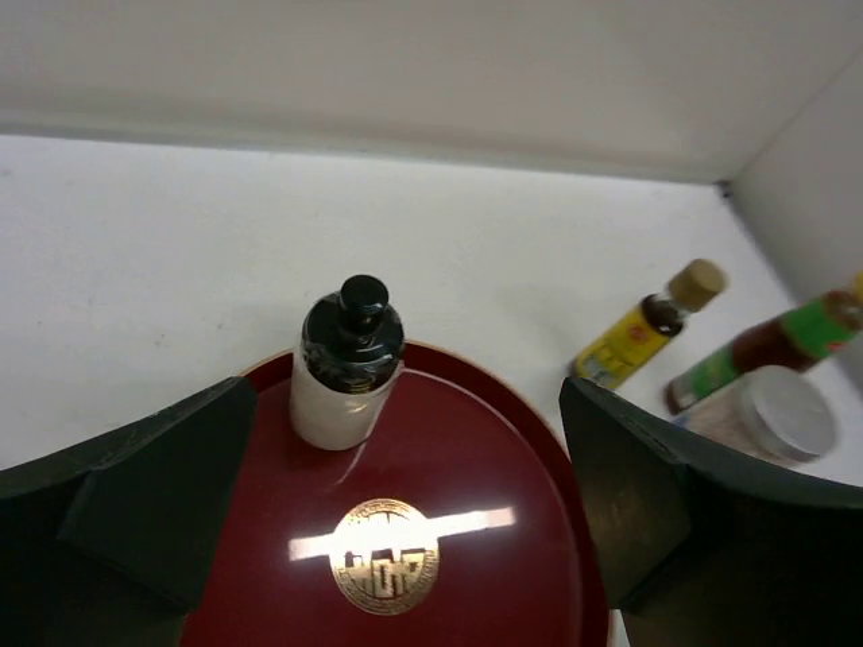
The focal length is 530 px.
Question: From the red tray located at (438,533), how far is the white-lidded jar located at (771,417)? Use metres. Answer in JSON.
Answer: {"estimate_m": 0.216}

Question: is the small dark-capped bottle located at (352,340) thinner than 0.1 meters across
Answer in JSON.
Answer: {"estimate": true}

